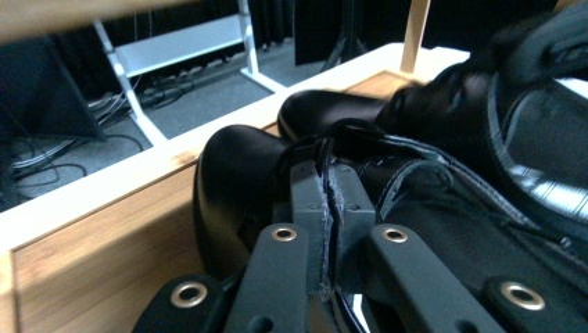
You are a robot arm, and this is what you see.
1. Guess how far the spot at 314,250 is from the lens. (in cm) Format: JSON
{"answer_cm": 8.0}
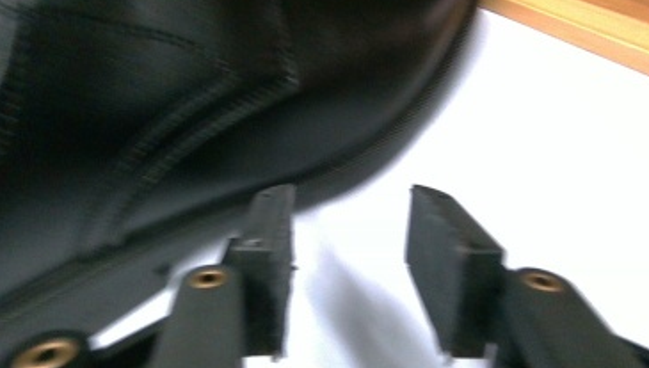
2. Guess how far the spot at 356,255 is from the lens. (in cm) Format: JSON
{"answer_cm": 14.2}
